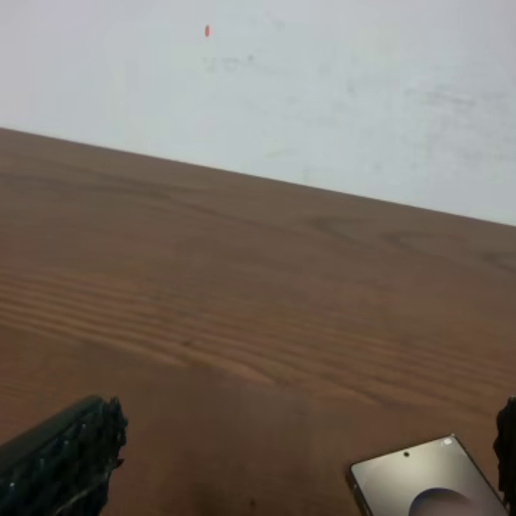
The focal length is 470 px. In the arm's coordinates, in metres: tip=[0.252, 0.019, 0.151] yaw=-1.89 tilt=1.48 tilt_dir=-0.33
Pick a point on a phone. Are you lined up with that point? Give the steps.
Phone: pixel (424, 480)
Going straight down, the gripper lands: below the image
Gap right in the image ≈ 0.091 m
Gap up in the image ≈ 0.095 m
Image right, in the arm's axes = (cos(yaw), sin(yaw)) = (cos(-1.89), sin(-1.89)) = (-0.314, -0.949)
Image up, in the arm's axes = (-sin(yaw), cos(yaw)) = (0.949, -0.314)
Move = gap right × image right + gap up × image up = 0.091 × (-0.314, -0.949) + 0.095 × (0.949, -0.314) = (0.062, -0.116) m
Target = tip + move = (0.252, 0.019) + (0.062, -0.116) = (0.314, -0.097) m
Distance to move = √(0.062² + (-0.116)²) = 0.132 m
Lined up (within 0.02 m)? 0.132 ≥ 0.02, so no
